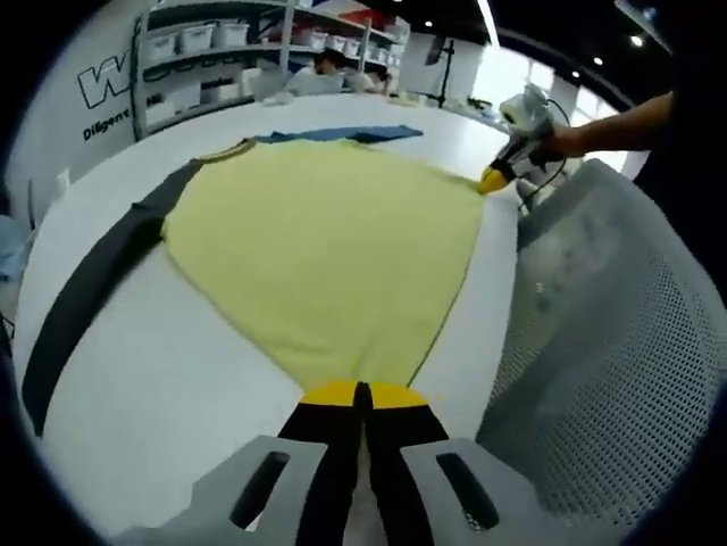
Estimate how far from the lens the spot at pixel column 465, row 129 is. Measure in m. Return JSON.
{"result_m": 0.899}

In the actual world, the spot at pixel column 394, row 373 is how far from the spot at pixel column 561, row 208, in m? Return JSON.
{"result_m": 0.302}

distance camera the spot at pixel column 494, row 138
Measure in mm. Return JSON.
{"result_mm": 956}

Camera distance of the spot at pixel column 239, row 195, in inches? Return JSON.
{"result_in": 9.2}

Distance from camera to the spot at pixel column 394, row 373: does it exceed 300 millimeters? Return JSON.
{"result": false}

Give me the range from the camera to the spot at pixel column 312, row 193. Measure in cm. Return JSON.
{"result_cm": 25.4}

